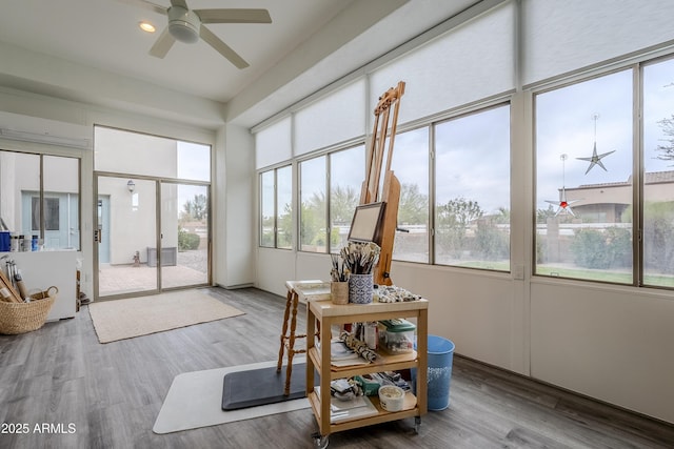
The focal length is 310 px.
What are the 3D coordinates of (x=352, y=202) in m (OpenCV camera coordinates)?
(0.21, -0.30, 4.29)

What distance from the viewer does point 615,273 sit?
219 centimetres

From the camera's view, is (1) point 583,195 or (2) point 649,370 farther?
(1) point 583,195

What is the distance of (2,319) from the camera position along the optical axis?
11.4 ft

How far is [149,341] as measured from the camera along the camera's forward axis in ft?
11.1

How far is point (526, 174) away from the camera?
2.56 m

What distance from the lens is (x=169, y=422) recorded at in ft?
6.52

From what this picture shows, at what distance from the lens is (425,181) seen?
11.0ft

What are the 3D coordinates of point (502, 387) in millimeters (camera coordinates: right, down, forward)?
(1272, 1252, 2404)

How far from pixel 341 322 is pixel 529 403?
158 centimetres

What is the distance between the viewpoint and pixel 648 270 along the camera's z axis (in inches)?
81.2

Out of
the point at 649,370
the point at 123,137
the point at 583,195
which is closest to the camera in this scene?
the point at 649,370

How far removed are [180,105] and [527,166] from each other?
17.8 feet

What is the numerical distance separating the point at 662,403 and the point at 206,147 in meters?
7.04

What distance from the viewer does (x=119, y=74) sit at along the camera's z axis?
15.9ft

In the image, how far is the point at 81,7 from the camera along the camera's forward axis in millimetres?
3344

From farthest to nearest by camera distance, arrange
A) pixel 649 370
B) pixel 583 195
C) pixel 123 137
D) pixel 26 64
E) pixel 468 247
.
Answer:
1. pixel 123 137
2. pixel 26 64
3. pixel 468 247
4. pixel 583 195
5. pixel 649 370

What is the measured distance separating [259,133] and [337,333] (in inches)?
171

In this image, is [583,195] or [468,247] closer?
[583,195]

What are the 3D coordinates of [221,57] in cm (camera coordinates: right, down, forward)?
(-162, -235, 439)

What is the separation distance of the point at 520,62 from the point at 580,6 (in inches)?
18.5

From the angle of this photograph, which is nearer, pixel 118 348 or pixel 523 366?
pixel 523 366

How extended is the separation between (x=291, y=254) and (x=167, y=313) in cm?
198
